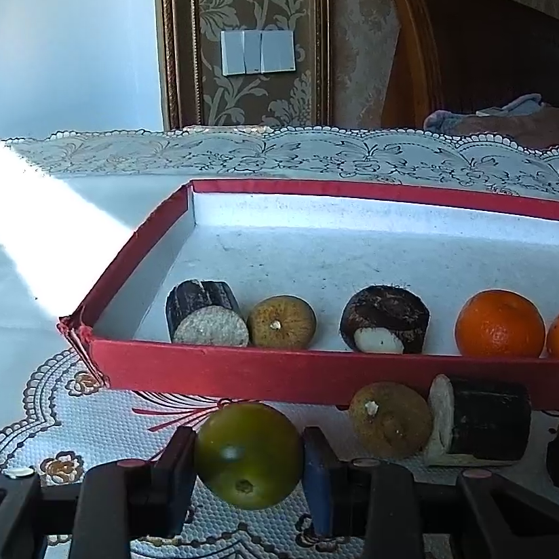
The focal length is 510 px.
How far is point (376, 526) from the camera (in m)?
0.076
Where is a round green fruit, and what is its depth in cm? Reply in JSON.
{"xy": [247, 458], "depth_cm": 13.3}
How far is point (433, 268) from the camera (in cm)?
29.7
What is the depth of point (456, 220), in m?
0.333
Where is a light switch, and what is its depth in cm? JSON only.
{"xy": [277, 45], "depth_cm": 90.5}
